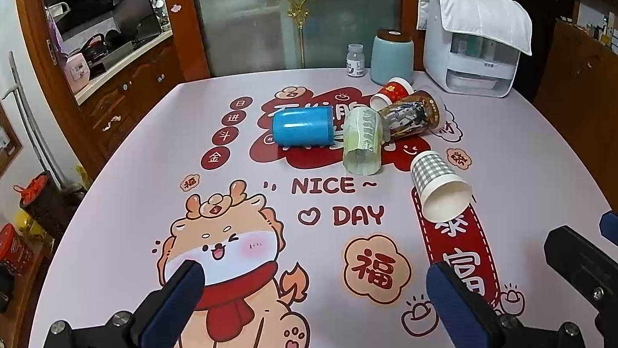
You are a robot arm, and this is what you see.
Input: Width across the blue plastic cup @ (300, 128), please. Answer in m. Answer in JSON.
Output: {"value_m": 0.067}
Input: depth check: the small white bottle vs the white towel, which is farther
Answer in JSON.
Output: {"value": "small white bottle"}
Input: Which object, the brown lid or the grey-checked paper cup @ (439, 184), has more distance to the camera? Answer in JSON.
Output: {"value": "brown lid"}
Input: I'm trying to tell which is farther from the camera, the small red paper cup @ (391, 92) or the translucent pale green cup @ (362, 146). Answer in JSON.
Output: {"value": "small red paper cup"}
